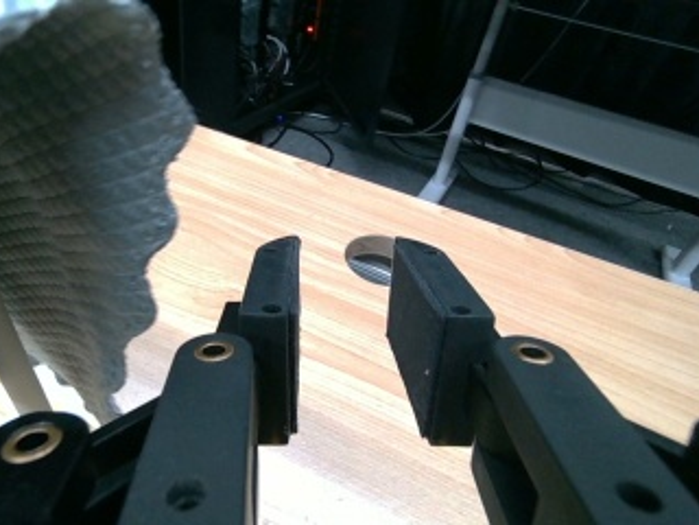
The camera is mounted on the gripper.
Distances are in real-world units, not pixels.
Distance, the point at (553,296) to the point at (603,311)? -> 3.1cm
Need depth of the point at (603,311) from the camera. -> 31.0cm
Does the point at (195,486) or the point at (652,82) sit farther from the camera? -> the point at (652,82)
